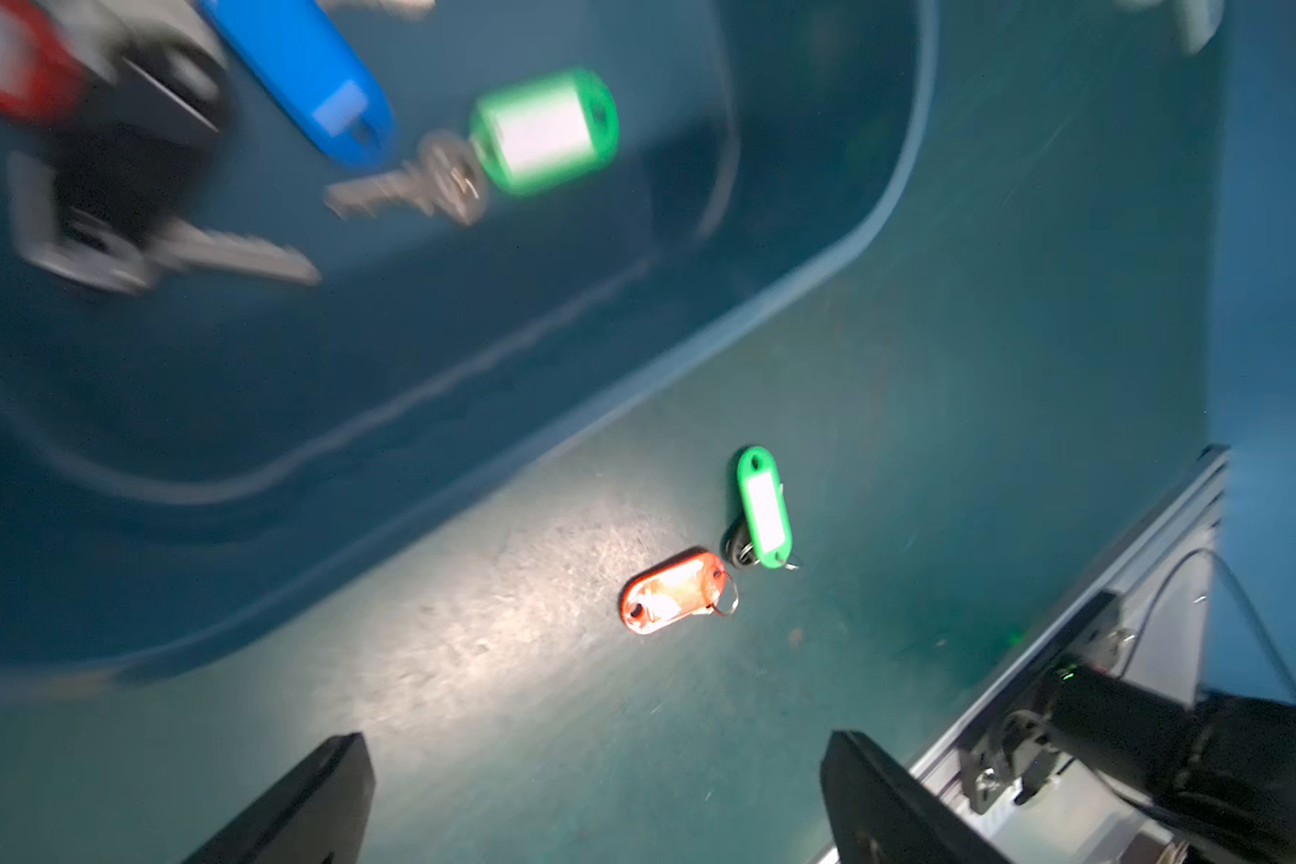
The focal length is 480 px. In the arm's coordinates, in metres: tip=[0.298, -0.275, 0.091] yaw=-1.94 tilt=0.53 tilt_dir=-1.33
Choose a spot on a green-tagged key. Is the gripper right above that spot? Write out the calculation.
Green-tagged key: pixel (544, 127)
Spot straight below the gripper: (497, 571)
Error right in the picture ≈ 0.015 m
Error up in the picture ≈ 0.129 m
Picture right, in the arm's axes = (cos(yaw), sin(yaw)) = (cos(-1.94), sin(-1.94)) = (-0.361, -0.933)
Picture up, in the arm's axes = (-sin(yaw), cos(yaw)) = (0.933, -0.361)
Move = error right * picture right + error up * picture up = 0.015 * (-0.361, -0.933) + 0.129 * (0.933, -0.361) = (0.115, -0.061) m
New position = tip + move = (0.298, -0.275) + (0.115, -0.061) = (0.413, -0.336) m
Distance to move = sqrt(0.115^2 + (-0.061)^2) = 0.130 m
Lined up (within 0.02 m)? 0.130 >= 0.02, so no
